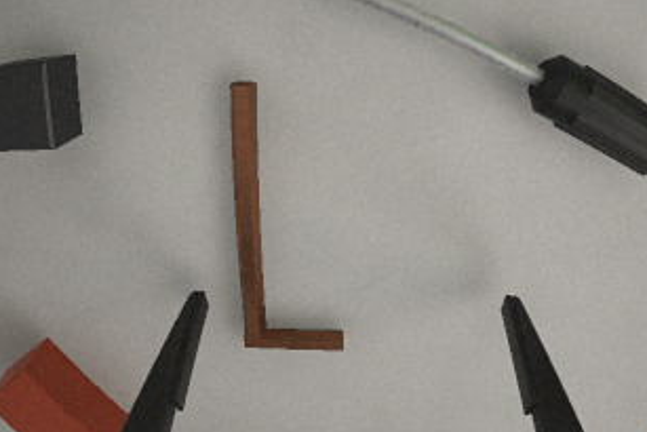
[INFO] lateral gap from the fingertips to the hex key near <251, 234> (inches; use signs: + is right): -1.1
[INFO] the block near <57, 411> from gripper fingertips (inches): 4.3
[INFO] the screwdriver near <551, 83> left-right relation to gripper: right
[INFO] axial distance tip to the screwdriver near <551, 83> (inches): 0.4
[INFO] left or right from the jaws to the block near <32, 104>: left
